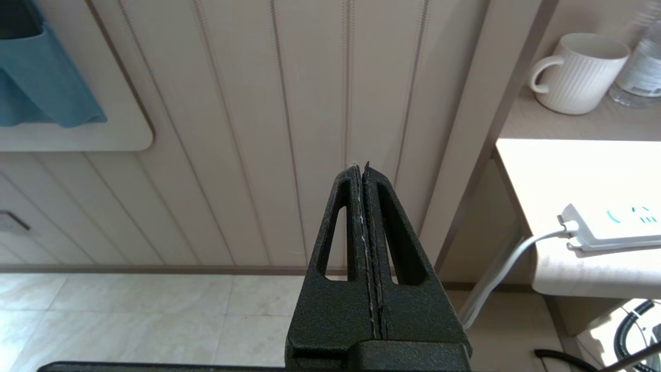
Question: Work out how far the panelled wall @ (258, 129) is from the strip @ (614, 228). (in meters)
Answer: 0.61

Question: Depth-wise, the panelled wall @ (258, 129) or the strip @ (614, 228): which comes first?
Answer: strip

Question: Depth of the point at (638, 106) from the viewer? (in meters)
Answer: 0.57

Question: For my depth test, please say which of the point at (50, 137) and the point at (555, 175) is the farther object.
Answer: point at (50, 137)

